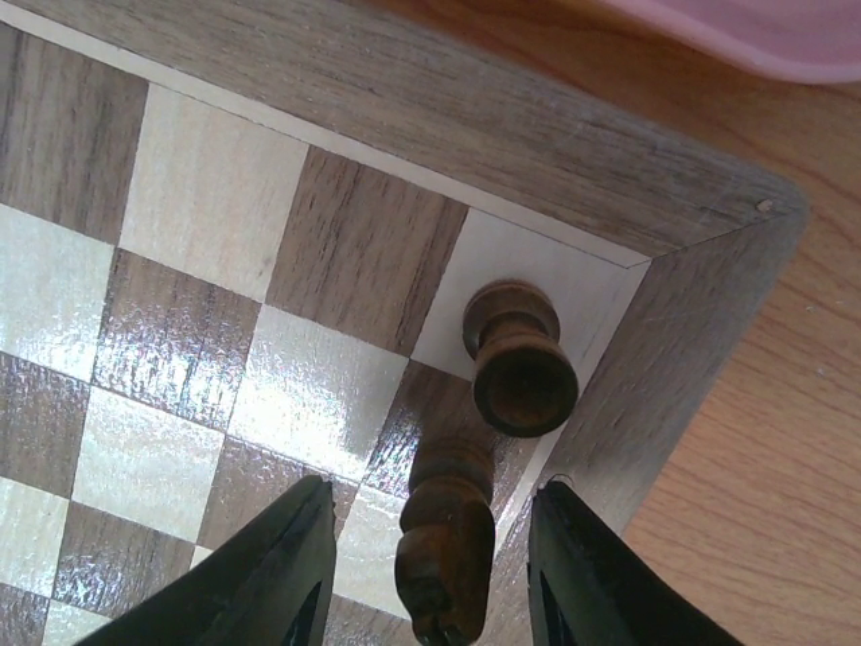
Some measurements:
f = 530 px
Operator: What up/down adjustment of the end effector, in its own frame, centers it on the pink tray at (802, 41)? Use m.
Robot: up 0.077m
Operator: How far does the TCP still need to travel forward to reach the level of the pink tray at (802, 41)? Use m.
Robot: 0.038m
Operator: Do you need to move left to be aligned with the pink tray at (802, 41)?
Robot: no
